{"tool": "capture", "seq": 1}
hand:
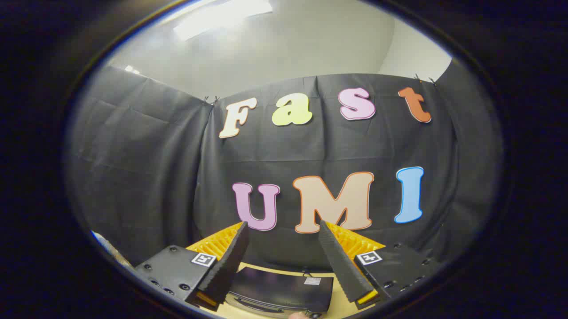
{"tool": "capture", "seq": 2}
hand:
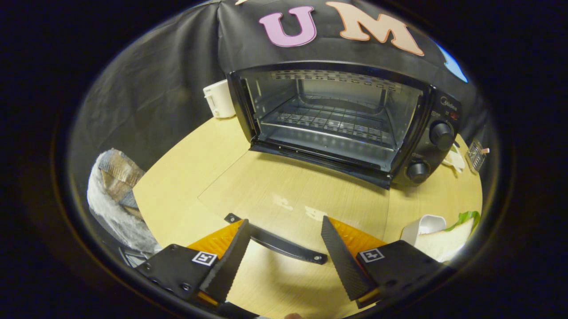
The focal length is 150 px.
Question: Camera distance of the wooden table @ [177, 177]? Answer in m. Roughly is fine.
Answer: 0.28 meters

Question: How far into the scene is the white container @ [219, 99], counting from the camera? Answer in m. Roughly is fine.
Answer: 0.40 meters

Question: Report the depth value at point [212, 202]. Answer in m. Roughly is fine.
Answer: 0.23 meters

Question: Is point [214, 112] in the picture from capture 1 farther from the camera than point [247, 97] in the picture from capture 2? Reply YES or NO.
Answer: YES

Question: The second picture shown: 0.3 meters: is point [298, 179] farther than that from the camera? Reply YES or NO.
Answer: NO

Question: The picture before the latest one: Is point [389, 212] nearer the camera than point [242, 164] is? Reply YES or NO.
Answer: YES

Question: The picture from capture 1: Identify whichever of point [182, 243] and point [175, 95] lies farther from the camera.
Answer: point [175, 95]

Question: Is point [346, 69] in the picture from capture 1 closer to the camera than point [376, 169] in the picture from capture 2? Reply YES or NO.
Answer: NO

